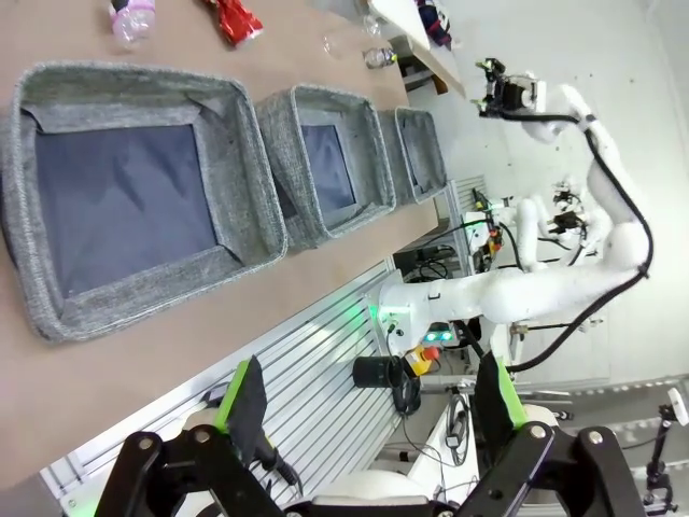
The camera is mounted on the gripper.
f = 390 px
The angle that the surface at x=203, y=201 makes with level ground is 2 deg.
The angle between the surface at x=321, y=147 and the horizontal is 1 deg.
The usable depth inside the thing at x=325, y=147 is 8.2 cm.
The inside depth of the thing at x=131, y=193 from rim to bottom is 7.4 cm.
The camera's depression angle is 32 deg.
